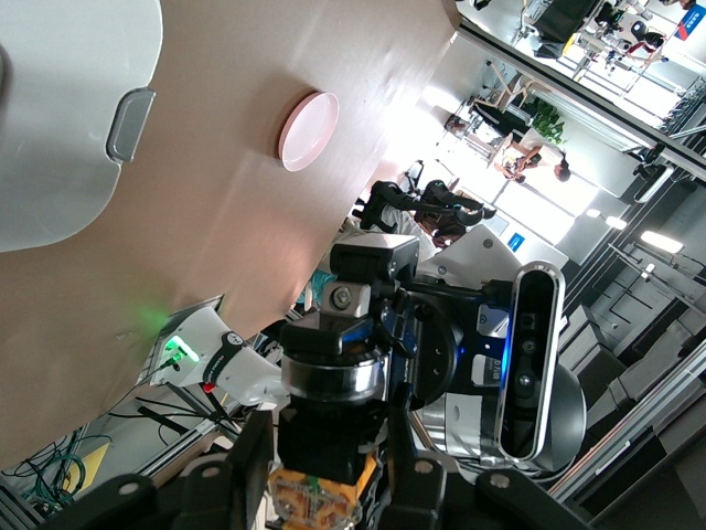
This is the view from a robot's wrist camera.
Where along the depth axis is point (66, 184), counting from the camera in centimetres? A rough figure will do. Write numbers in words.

thirty-three centimetres

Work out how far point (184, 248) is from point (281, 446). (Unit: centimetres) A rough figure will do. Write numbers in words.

seventy-four centimetres

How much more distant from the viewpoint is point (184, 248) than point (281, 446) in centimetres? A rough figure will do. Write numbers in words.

sixty-six centimetres

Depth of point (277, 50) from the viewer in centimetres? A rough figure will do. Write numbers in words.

sixty-eight centimetres

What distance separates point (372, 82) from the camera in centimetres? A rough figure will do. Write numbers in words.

one hundred six centimetres

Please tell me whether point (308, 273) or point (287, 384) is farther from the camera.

point (308, 273)

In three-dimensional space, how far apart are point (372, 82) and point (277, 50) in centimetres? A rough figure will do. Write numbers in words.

forty-two centimetres

